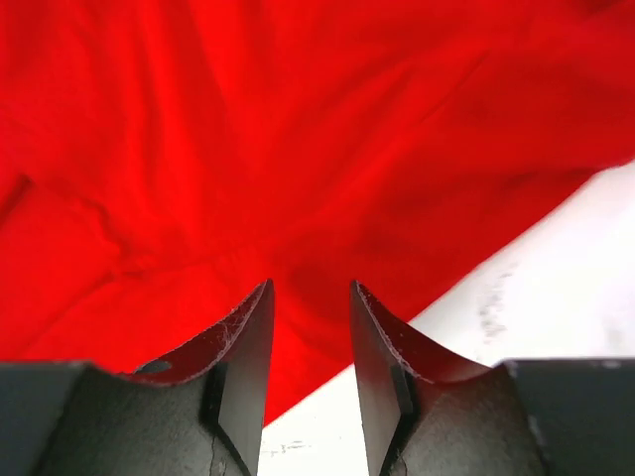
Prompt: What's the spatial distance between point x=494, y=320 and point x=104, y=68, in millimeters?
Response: ~210 mm

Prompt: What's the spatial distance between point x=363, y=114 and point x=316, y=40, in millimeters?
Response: ~36 mm

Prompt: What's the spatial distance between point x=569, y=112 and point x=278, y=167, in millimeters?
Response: ~122 mm

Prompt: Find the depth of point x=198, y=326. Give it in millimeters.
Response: ~189 mm

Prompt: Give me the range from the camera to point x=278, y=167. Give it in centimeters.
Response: ~17.1 cm

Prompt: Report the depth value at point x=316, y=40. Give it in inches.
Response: ~6.2 in

